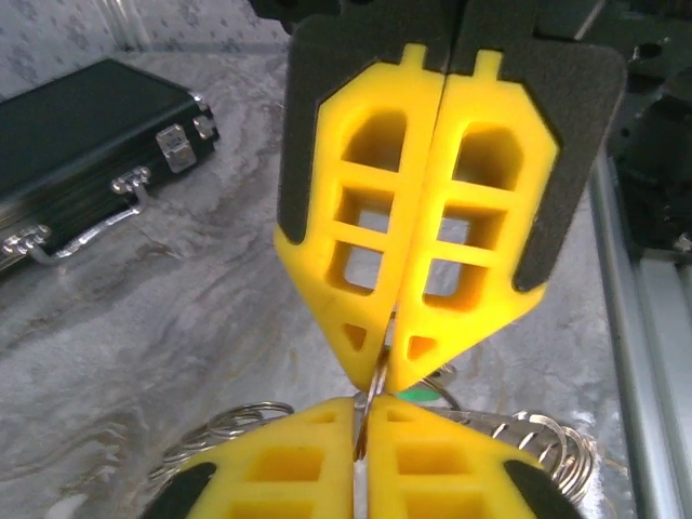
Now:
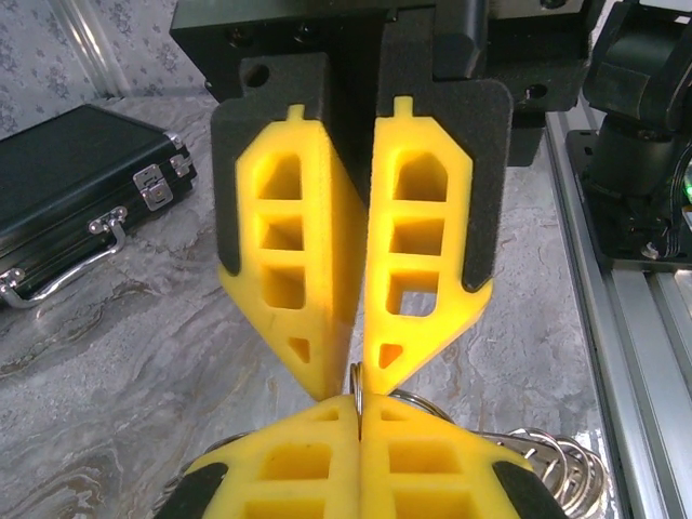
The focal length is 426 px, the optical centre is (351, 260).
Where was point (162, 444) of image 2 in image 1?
[186, 406]
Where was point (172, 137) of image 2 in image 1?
[196, 97]
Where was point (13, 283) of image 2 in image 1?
[40, 240]
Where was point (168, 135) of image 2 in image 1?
[191, 94]
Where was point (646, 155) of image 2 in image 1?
[689, 141]
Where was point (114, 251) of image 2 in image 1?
[137, 212]
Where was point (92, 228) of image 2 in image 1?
[116, 188]
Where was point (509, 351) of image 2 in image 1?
[531, 335]
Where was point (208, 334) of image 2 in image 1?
[230, 301]
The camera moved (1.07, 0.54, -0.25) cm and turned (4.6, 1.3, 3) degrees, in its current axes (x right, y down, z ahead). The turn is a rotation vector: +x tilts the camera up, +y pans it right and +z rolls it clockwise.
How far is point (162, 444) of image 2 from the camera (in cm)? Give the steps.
In image 1: (186, 406)
Lens distortion: small
Corrected for the turn = (186, 406) rotated by (-4.6, -1.3, -3) degrees = (178, 456)
Shift in x = 178 - 162 = 16 px
Pixels from centre = 178 - 351 = -173 px
Depth = (focal length * move right - pixels from centre * move ahead) / shift = (426 * 1.07 - (-173) * (-0.25)) / 16 = (455.82 - 43.25) / 16 = 412.57 / 16 = 25.8 cm
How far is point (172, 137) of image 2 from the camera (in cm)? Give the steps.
In image 1: (196, 97)
Lens distortion: small
Corrected for the turn = (196, 97) rotated by (-4.6, -1.3, -3) degrees = (182, 142)
Shift in x = 182 - 172 = 10 px
Pixels from centre = 182 - 351 = -169 px
Depth = (focal length * move right - pixels from centre * move ahead) / shift = (426 * 1.07 - (-169) * (-0.25)) / 10 = (455.82 - 42.25) / 10 = 413.57 / 10 = 41.4 cm
